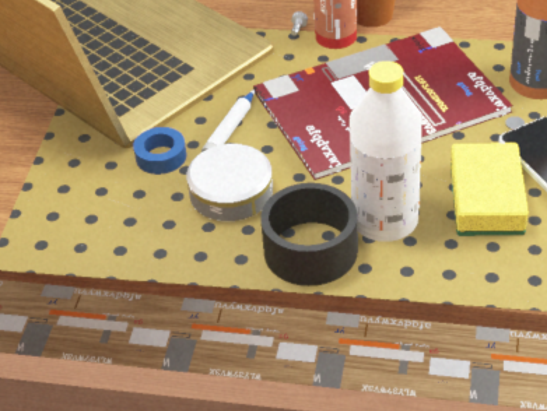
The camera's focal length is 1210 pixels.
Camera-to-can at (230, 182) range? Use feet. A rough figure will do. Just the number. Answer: 4
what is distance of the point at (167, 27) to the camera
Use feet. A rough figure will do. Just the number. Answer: 5
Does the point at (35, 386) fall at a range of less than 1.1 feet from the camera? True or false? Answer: False.
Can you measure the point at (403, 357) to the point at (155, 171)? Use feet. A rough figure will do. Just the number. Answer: 3
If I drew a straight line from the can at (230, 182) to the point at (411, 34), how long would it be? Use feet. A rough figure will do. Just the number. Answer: 1
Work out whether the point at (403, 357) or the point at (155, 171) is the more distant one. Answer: point at (403, 357)
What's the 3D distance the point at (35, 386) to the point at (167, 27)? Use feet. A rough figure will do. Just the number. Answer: 2
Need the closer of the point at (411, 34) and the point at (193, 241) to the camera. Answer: point at (193, 241)
